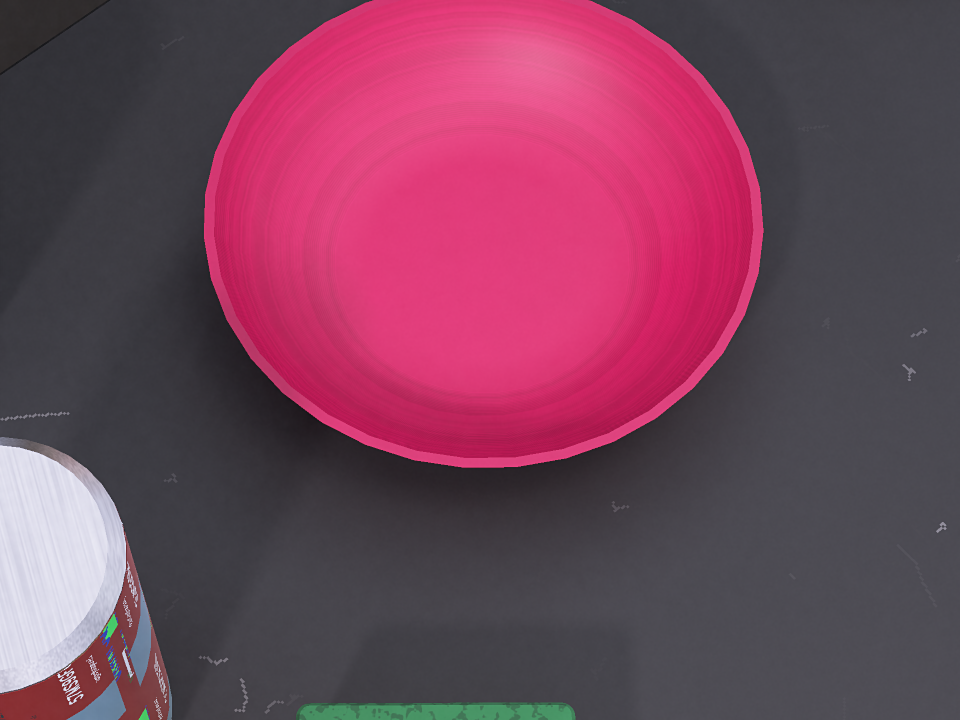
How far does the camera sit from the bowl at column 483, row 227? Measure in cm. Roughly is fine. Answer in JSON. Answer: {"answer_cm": 76}
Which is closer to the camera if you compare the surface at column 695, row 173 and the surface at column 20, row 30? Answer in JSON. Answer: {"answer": "surface at column 695, row 173"}
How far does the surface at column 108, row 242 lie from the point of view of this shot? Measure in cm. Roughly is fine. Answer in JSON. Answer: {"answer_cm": 76}
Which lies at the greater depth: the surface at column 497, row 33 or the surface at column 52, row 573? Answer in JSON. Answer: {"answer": "surface at column 497, row 33"}
